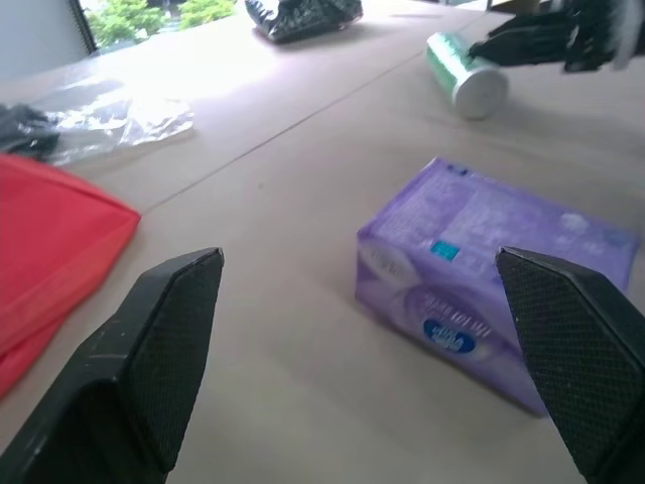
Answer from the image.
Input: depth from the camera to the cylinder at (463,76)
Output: It's 0.394 m away.
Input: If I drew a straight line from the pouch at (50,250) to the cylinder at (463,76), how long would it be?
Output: My estimate is 0.383 m.
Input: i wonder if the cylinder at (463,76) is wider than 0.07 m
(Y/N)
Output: N
